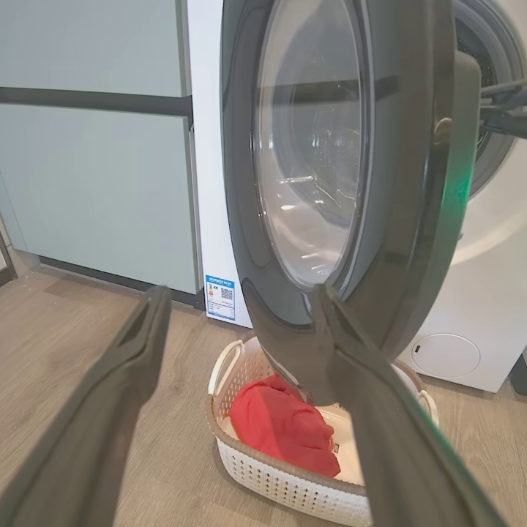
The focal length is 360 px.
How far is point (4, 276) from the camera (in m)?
1.004
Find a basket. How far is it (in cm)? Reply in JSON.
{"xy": [330, 498], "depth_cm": 43.3}
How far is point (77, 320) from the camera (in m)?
0.877
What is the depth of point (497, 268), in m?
0.539
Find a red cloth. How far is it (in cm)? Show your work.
Location: (278, 423)
Endpoints: (240, 391), (336, 473)
Apparent size = √((336 - 240)² + (473 - 391)²) = 126 px
Real size ≈ 17.5 cm
Distance = focal length · real size / apparent size = 360 · 17.5 / 126 = 50.0 cm
